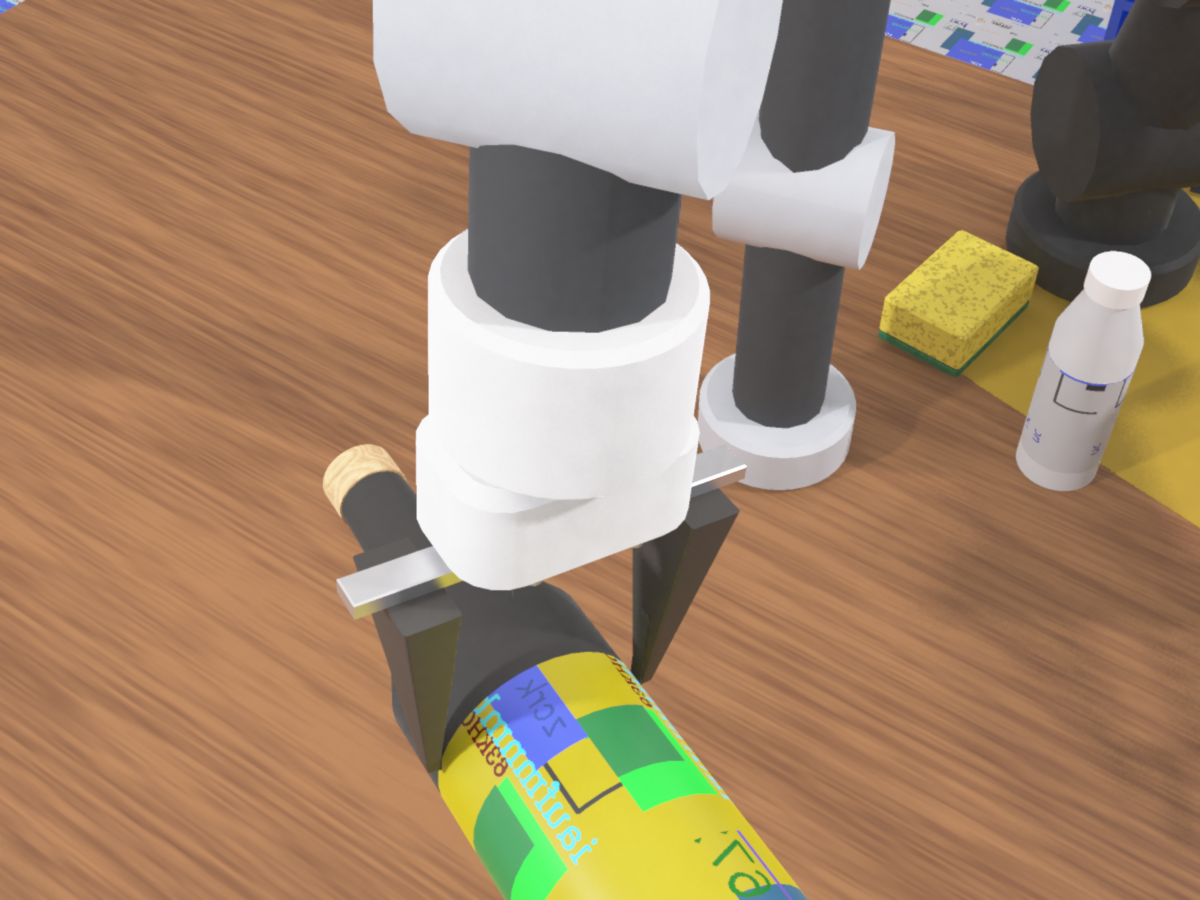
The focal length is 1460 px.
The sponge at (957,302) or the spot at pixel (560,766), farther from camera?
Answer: the sponge at (957,302)
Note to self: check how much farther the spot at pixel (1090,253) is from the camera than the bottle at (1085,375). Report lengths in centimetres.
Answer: 15.4 cm
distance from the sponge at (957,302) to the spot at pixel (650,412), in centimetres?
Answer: 56.8 cm
